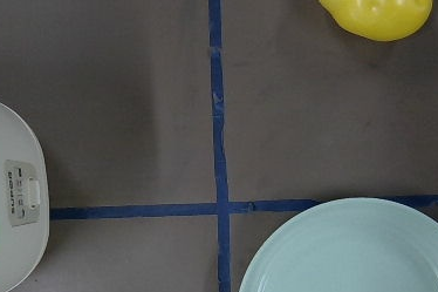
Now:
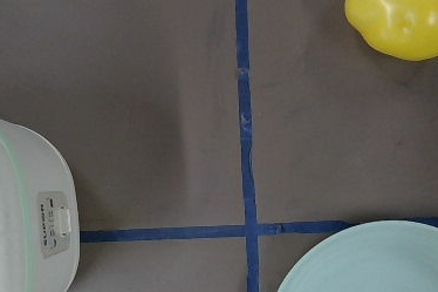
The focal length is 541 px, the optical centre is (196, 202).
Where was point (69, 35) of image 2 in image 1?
[41, 11]
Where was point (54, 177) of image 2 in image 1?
[23, 148]
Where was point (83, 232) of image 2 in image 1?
[54, 208]
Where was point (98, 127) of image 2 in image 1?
[70, 103]
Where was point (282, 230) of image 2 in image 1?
[254, 208]
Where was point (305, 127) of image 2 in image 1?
[276, 106]
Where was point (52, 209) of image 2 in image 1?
[20, 178]
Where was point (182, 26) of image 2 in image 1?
[155, 3]
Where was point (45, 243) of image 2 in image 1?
[12, 211]
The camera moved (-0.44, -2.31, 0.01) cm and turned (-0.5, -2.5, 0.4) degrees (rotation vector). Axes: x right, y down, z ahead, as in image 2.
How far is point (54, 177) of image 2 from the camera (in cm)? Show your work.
In image 1: (23, 148)
Lens distortion: small
With the camera's turn undone = (23, 148) rotated by (0.5, 2.5, -0.4) degrees = (48, 145)
Shift in y = 145 - 177 = -32 px
Pixels from centre = 145 - 202 = -57 px
Depth = (focal length * move down - pixels from centre * move ahead) / shift = (541 * (-2.31) - (-57) * 0.01) / (-32) = (-1249.71 - (-0.57)) / (-32) = -1249.14 / (-32) = 39.0 cm
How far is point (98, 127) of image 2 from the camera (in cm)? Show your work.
In image 1: (70, 103)
Lens distortion: small
With the camera's turn undone = (70, 103) rotated by (0.5, 2.5, -0.4) degrees = (94, 100)
Shift in y = 100 - 127 = -27 px
Pixels from centre = 100 - 202 = -102 px
Depth = (focal length * move down - pixels from centre * move ahead) / shift = (541 * (-2.31) - (-102) * 0.01) / (-27) = (-1249.71 - (-1.02)) / (-27) = -1248.69 / (-27) = 46.2 cm
